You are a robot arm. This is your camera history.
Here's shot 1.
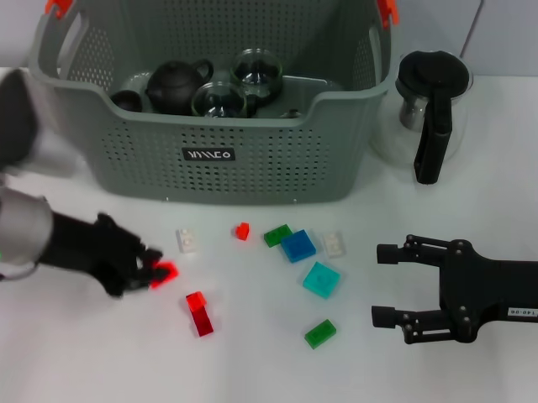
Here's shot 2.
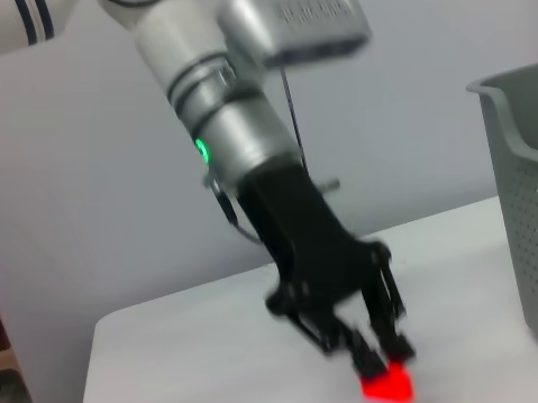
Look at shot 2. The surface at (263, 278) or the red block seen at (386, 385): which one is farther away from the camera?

the surface at (263, 278)

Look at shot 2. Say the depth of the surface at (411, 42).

81.9 centimetres

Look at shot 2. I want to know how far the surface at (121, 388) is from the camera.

60.9 centimetres

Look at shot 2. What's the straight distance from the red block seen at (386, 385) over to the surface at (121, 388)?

28.4 centimetres

